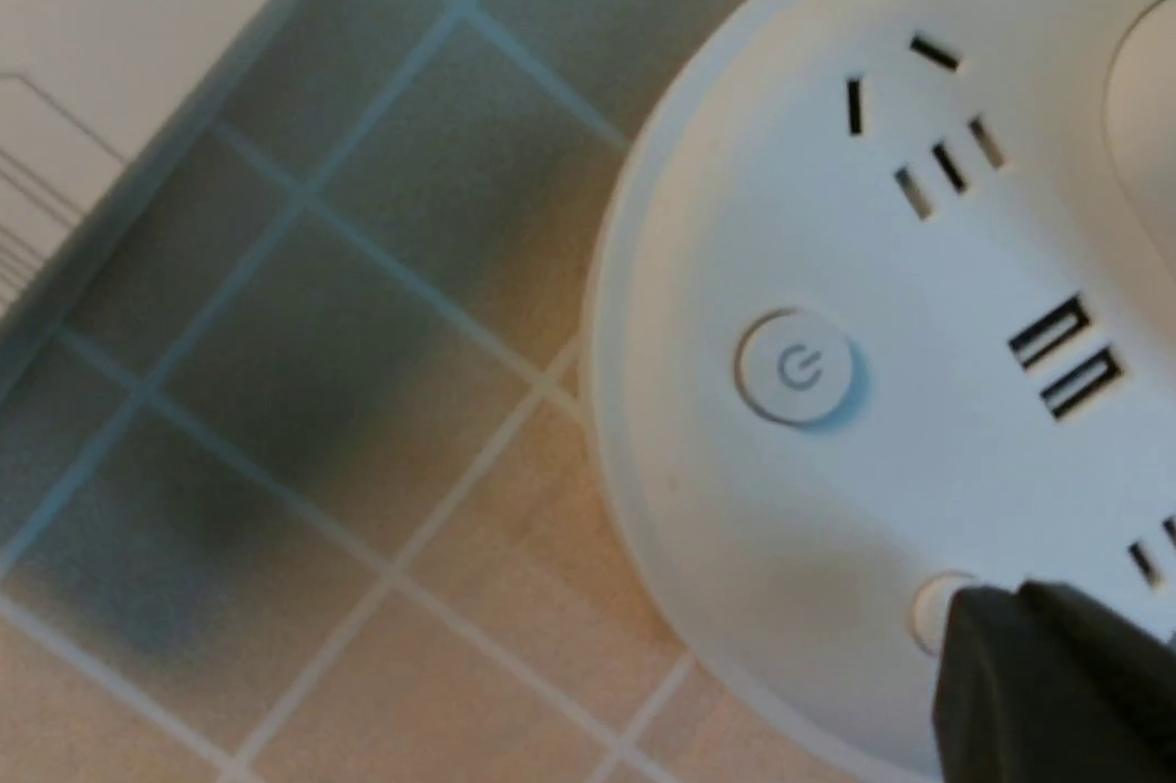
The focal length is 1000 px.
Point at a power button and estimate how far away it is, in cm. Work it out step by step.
Location: (799, 369)
Endpoints: (741, 345), (849, 390)
Apparent size = sqrt((849 - 741)^2 + (390 - 345)^2) = 117 px
Actual size: about 1.6 cm
Distance = focal length * actual size / apparent size = 1000 * 1.6 / 117 = 13.7 cm
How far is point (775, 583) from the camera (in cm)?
13.6
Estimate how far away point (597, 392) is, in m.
0.135
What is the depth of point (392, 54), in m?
0.155
